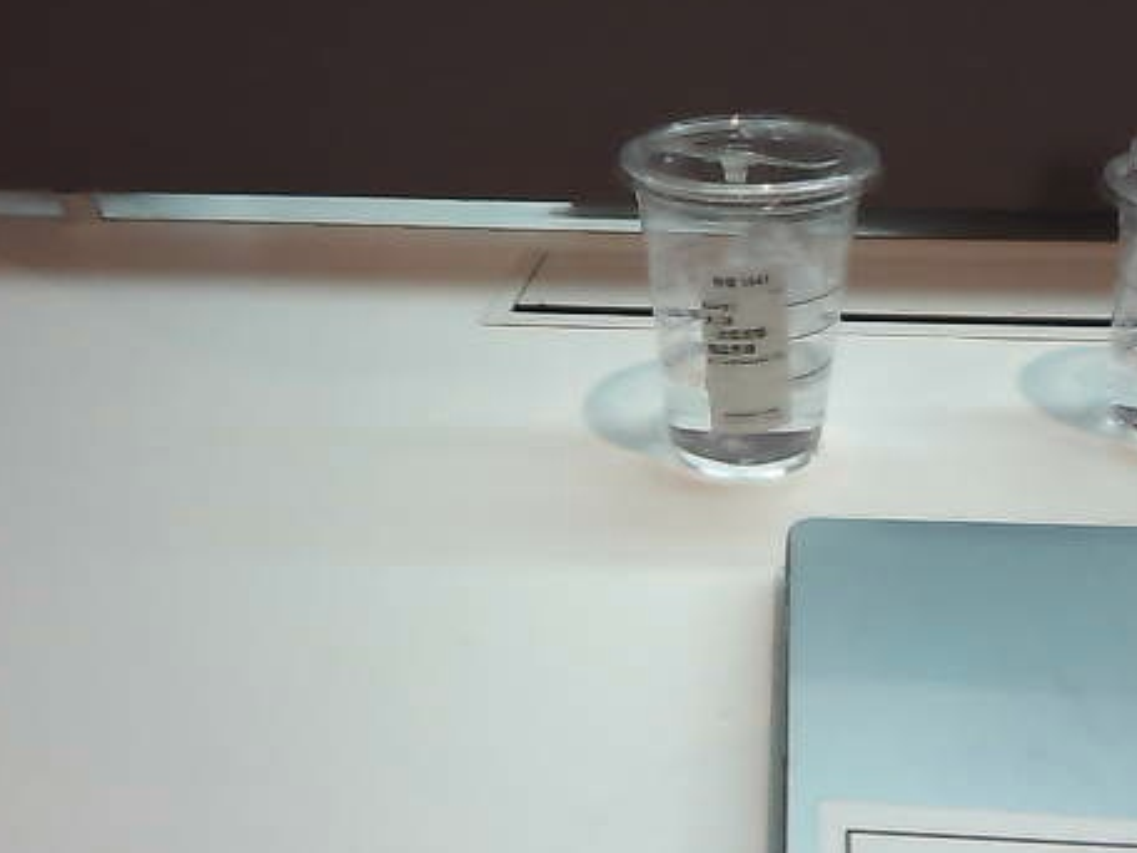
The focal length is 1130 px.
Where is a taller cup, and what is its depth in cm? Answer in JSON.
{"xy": [746, 198], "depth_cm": 38.7}
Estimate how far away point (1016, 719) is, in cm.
30.5
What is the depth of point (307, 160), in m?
0.706
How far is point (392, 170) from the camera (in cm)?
70.4
